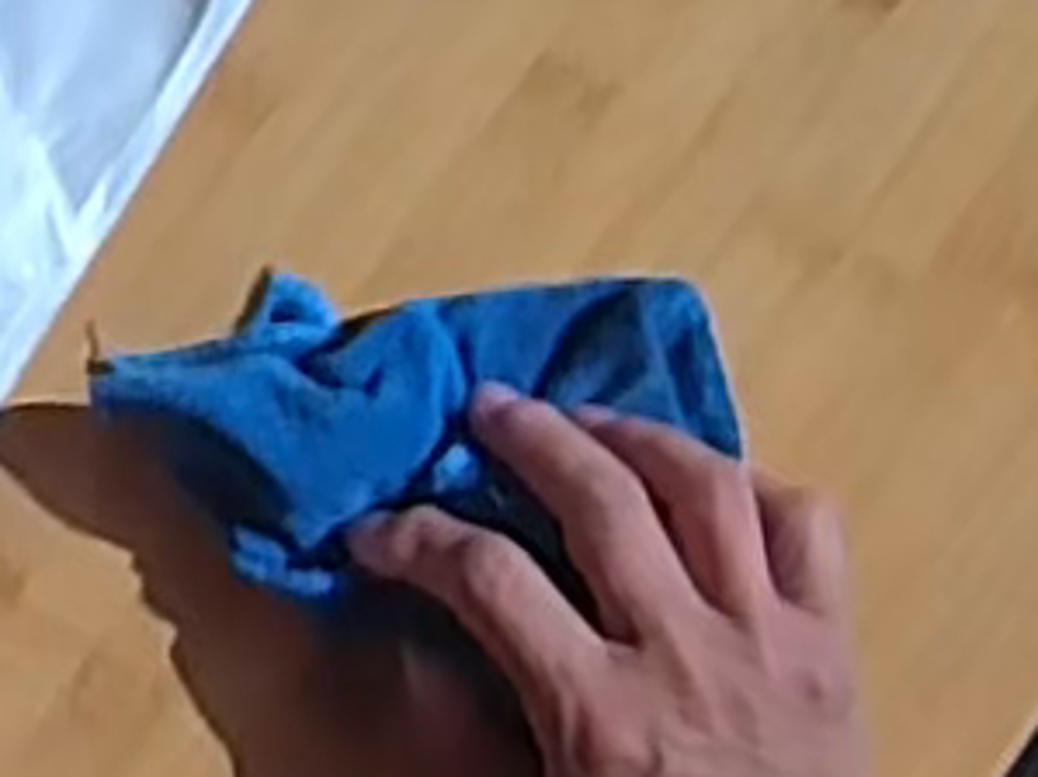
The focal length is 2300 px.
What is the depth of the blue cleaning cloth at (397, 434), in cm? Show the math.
Endpoints: (89, 402), (742, 418)
Physical span: about 15.3 cm
Span in pixels = sqrt((742 - 89)^2 + (418 - 402)^2) = 653 px
Distance from the camera = focal length * physical span / span in pixels = 2300 * 15.3 / 653 = 53.9 cm
